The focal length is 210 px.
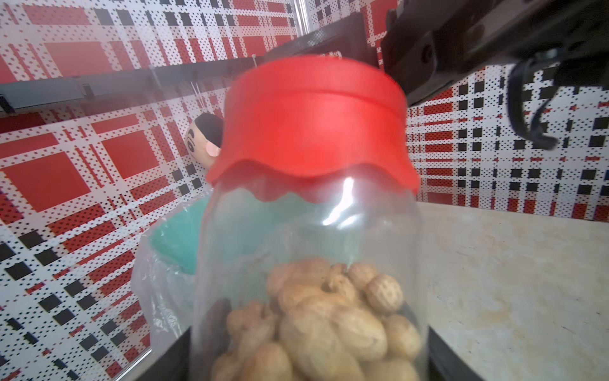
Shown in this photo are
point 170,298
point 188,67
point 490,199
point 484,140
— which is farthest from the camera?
point 490,199

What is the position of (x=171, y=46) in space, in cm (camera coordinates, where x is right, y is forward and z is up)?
(-28.4, 44.5, 27.7)

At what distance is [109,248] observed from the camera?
41.0 centimetres

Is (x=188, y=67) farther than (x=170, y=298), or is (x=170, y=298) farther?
(x=188, y=67)

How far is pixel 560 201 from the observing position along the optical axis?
1.611 ft

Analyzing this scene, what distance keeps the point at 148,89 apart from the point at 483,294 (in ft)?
2.209

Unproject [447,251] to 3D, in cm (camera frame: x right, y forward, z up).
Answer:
(29.1, 44.6, -12.4)

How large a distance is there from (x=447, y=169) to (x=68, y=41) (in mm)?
848

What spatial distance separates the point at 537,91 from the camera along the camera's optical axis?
44.6 centimetres

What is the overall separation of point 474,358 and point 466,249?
20.8cm

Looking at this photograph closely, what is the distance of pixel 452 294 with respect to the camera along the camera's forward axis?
368mm

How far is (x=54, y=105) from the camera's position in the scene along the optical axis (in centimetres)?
31.5

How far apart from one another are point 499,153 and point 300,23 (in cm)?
66.5

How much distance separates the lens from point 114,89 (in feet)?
1.171

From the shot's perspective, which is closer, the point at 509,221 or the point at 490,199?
the point at 509,221

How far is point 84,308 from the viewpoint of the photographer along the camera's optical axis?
39.2 cm

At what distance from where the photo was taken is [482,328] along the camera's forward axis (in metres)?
0.313

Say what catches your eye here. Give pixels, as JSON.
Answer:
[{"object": "red lid", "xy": [313, 121]}, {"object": "moldy peanuts", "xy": [329, 317]}]
